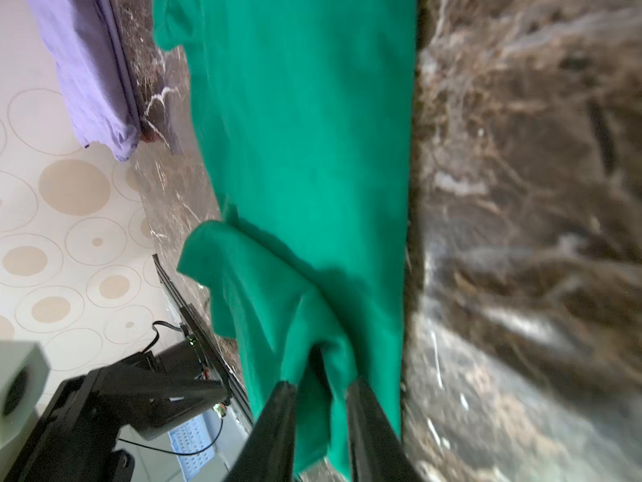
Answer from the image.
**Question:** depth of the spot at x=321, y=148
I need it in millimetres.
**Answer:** 101 mm.

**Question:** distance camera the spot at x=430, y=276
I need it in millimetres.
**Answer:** 100 mm.

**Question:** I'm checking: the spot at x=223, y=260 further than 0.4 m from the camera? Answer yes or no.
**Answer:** No.

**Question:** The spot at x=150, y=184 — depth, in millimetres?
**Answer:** 438 mm.

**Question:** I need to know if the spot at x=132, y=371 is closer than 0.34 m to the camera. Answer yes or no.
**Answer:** Yes.

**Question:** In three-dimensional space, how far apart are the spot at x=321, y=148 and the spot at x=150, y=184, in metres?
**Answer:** 0.440 m.

